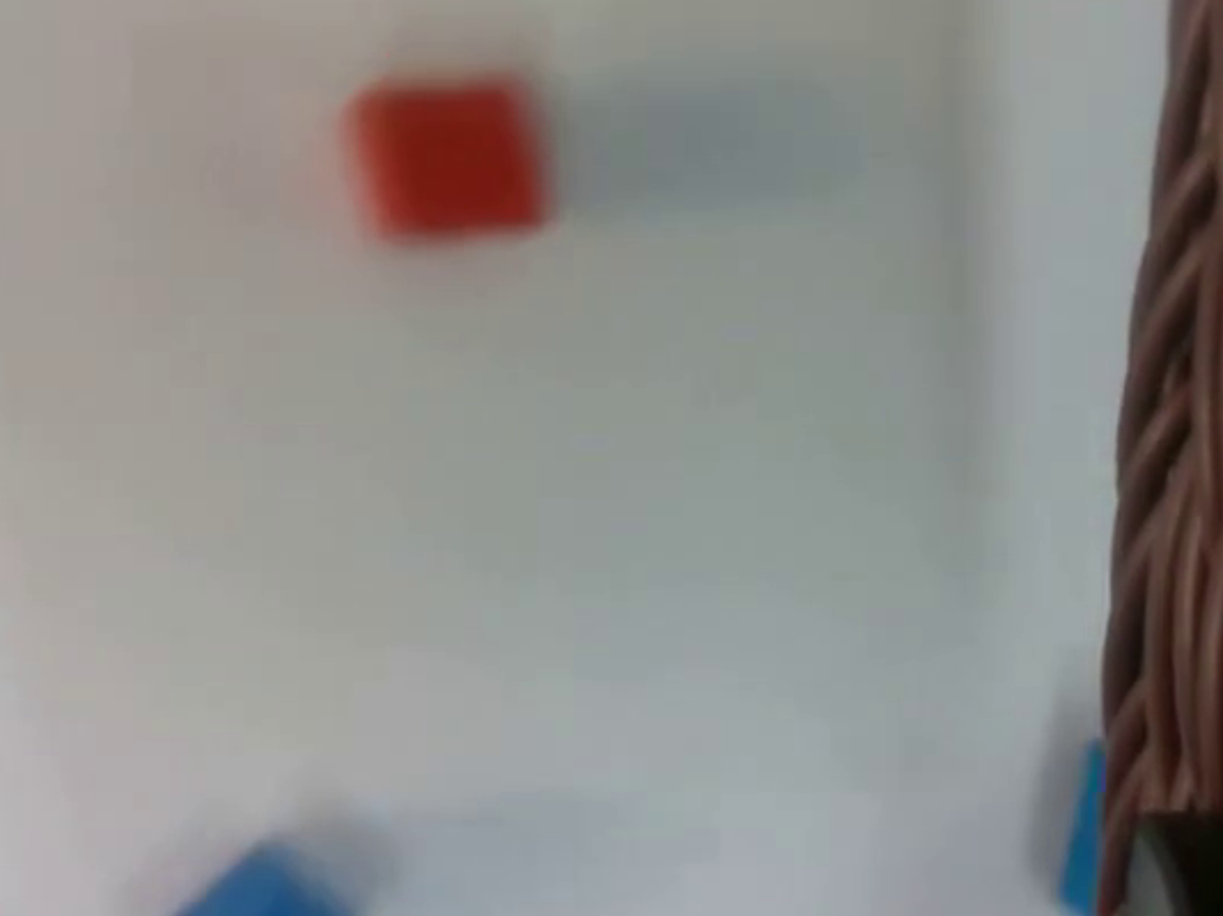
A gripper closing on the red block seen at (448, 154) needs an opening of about 35 mm.
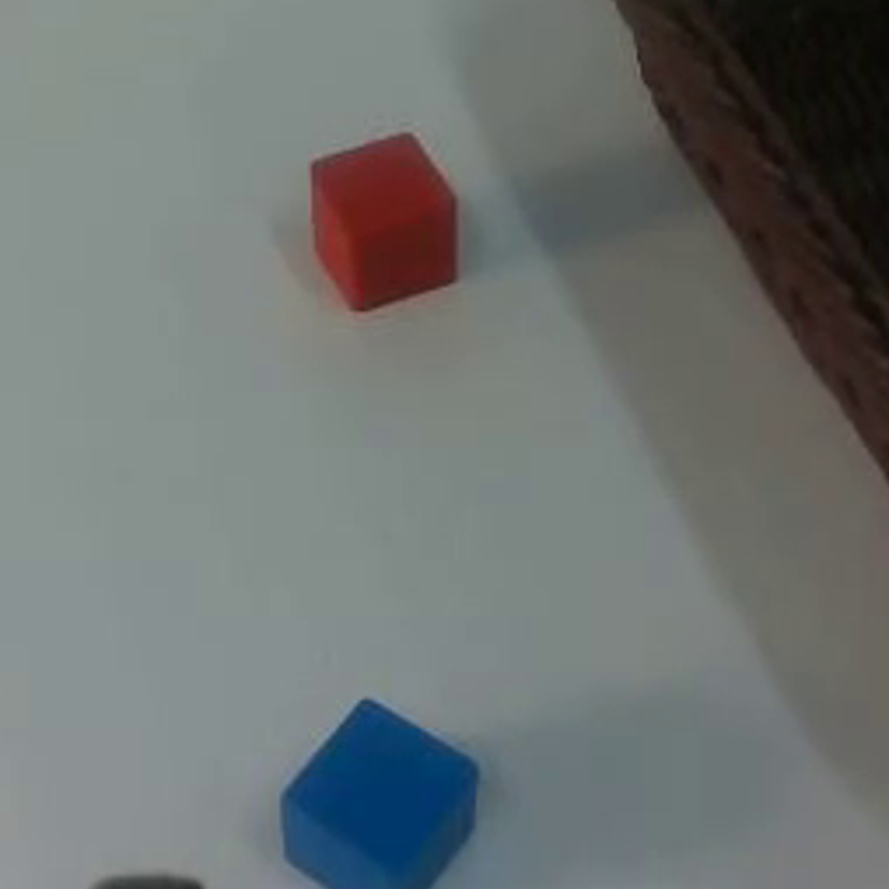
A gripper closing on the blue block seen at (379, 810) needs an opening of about 33 mm.
